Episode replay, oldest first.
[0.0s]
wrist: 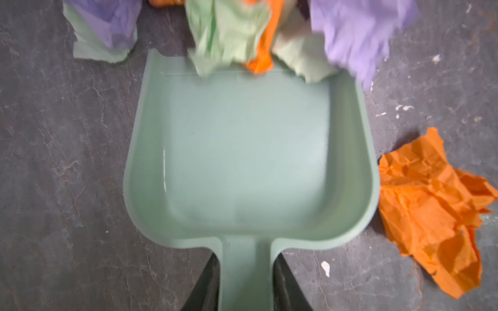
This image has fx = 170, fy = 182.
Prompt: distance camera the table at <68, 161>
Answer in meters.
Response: 0.142m

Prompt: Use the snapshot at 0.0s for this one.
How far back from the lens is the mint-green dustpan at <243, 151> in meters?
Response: 0.127m

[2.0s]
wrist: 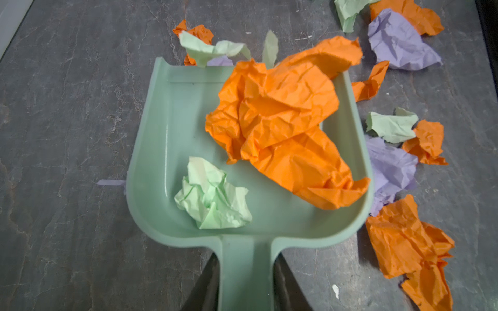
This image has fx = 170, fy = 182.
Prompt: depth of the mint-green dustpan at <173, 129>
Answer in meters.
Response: 0.137m

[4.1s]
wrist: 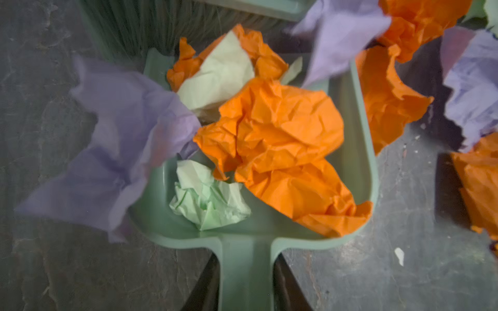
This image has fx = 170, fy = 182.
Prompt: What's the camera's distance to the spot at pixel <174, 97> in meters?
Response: 0.084m

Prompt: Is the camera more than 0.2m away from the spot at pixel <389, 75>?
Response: No

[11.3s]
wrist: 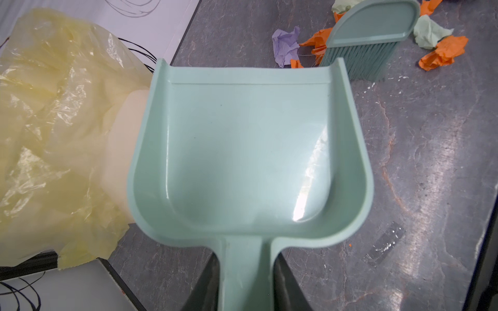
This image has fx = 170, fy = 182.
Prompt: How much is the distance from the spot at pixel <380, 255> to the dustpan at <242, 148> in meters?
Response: 0.270m

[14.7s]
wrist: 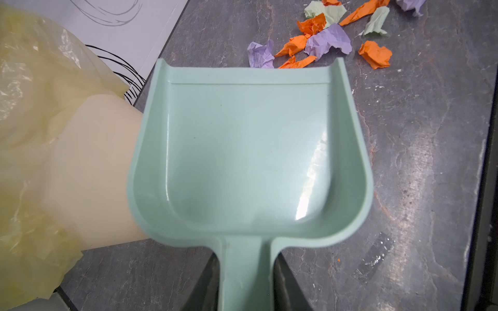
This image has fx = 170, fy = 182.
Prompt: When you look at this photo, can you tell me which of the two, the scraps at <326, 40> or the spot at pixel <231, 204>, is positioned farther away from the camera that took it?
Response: The scraps at <326, 40>

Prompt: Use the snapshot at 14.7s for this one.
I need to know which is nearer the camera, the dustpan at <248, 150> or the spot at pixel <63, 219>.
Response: The dustpan at <248, 150>

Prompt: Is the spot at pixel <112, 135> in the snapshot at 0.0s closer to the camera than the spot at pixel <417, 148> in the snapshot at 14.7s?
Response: Yes

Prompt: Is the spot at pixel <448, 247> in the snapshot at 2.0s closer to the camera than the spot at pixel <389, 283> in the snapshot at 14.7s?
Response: Yes

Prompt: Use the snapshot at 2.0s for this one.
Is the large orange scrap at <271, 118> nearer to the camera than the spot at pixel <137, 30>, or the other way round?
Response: The large orange scrap at <271, 118>

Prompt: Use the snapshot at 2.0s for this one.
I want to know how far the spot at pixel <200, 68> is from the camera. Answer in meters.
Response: 0.142m

